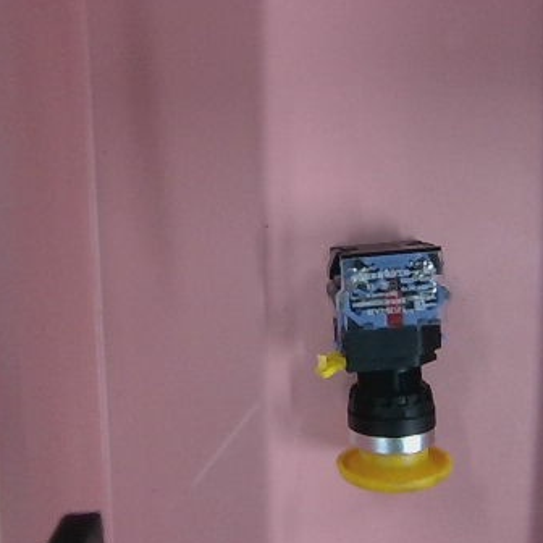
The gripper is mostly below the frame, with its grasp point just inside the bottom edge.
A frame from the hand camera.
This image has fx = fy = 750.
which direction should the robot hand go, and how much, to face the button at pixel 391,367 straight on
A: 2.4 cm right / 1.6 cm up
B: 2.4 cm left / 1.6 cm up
A
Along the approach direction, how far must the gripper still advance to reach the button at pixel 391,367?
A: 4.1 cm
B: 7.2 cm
B
